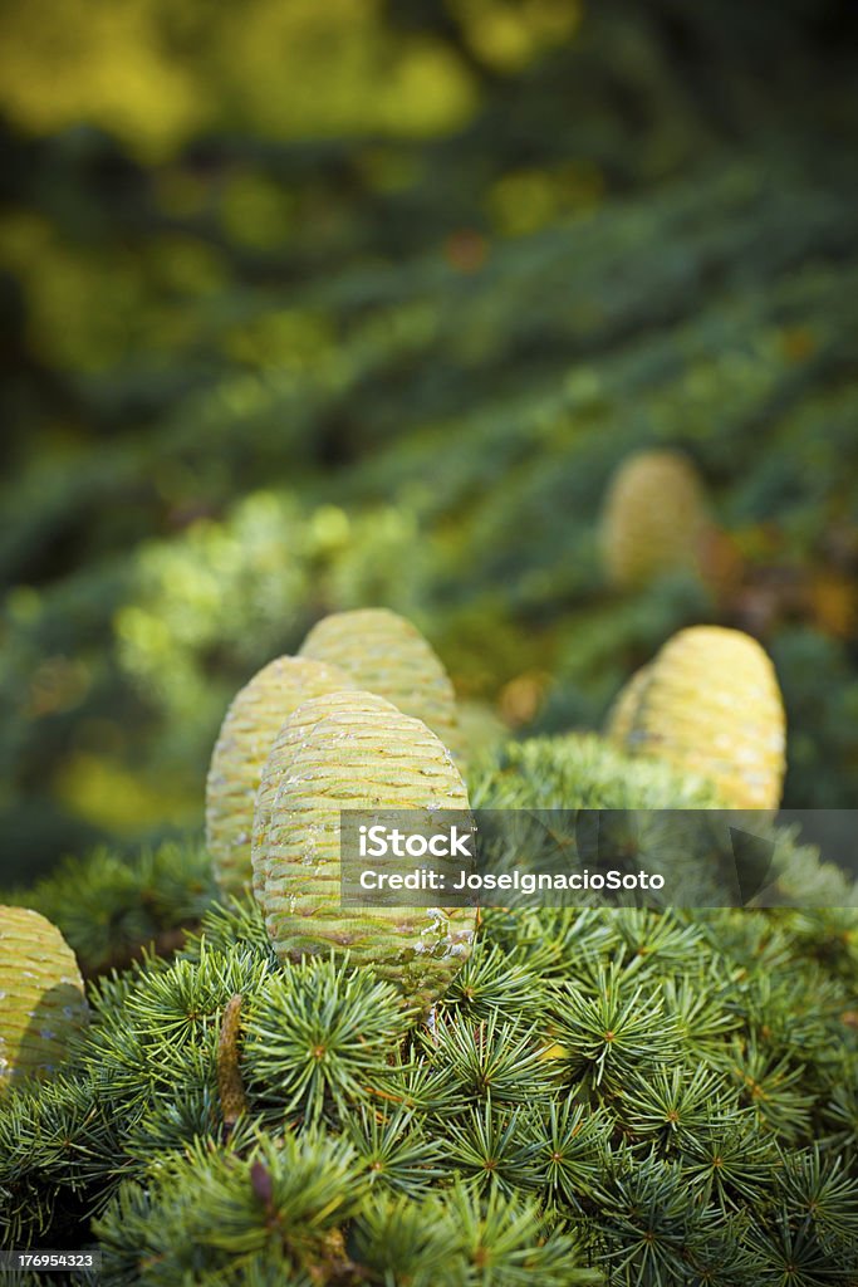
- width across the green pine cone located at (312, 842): 5.5 centimeters.
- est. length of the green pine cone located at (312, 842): 8.0 centimeters.
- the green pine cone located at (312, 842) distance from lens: 36.8 centimeters.
